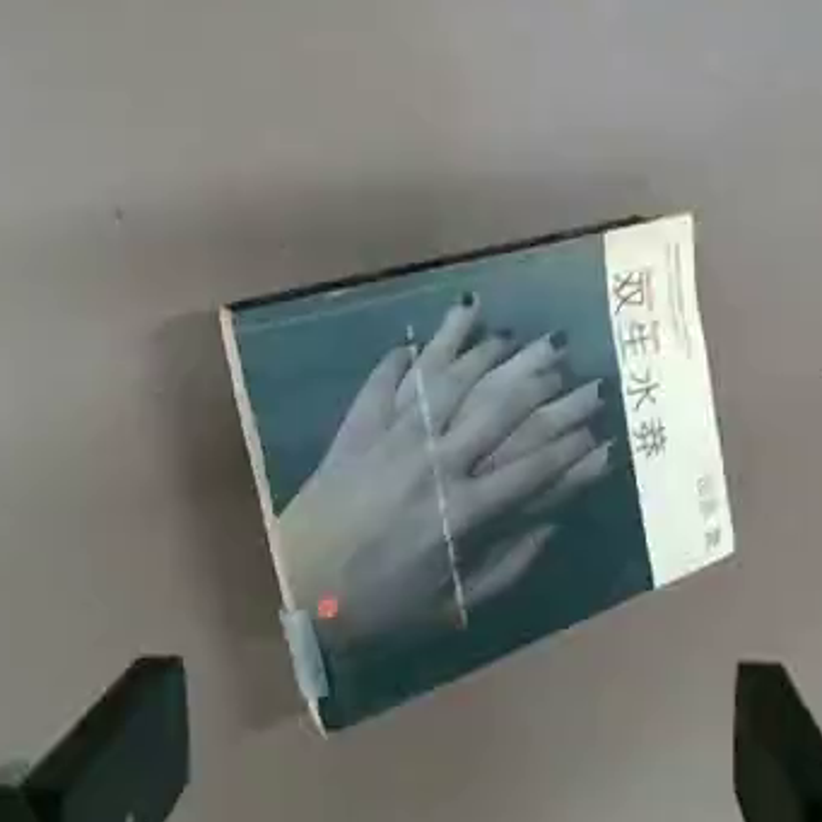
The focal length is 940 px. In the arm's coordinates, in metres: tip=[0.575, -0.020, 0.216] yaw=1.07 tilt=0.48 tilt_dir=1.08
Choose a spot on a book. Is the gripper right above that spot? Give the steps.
Book: pixel (480, 430)
Where the gripper would land: (227, 442)
Error right in the picture ≈ 0.094 m
Error up in the picture ≈ 0.000 m
Picture right, in the arm's axes = (cos(yaw), sin(yaw)) = (cos(1.07), sin(1.07)) = (0.480, 0.877)
Picture up, in the arm's axes = (-sin(yaw), cos(yaw)) = (-0.877, 0.480)
Move = error right · picture right + error up · picture up = 0.094 · (0.480, 0.877) + 0.000 · (-0.877, 0.480) = (0.045, 0.082) m
Goal = tip + move = (0.575, -0.020) + (0.045, 0.082) = (0.620, 0.062) m
Distance to move = √(0.045² + 0.082²) = 0.094 m
Lined up (within 0.02 m)? 0.094 ≥ 0.02, so no
